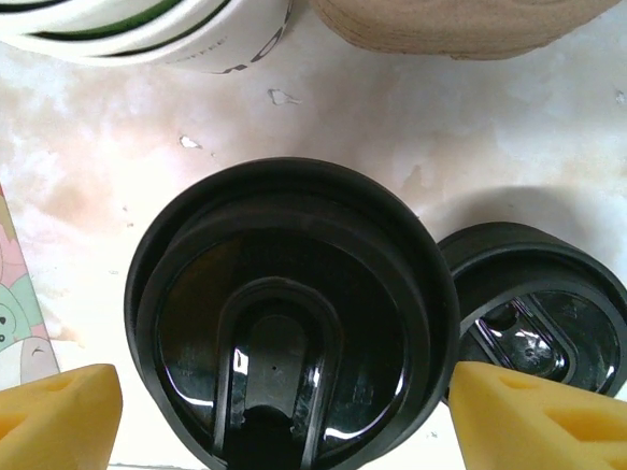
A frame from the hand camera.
Q: From the camera's view, which side of the round black plastic lid at <288, 317> should I push, left or right, to slide it away from the loose black plastic lid at <536, 300>?
A: Right.
Q: To reach the brown pulp cup carrier at <455, 5> starting at the round black plastic lid at <288, 317>, which would be the wrong way to move in the image, right or left?
A: Left.
Q: In the OpenGL convention, where the camera looks down the negative z axis, which object has the more negative z value, the loose black plastic lid at <536, 300> or the round black plastic lid at <288, 317>?
A: The loose black plastic lid.
Q: If a spotlight crossed the photo starting at the right edge, would it light the loose black plastic lid at <536, 300> after or before lighting the centre?
A: Before.
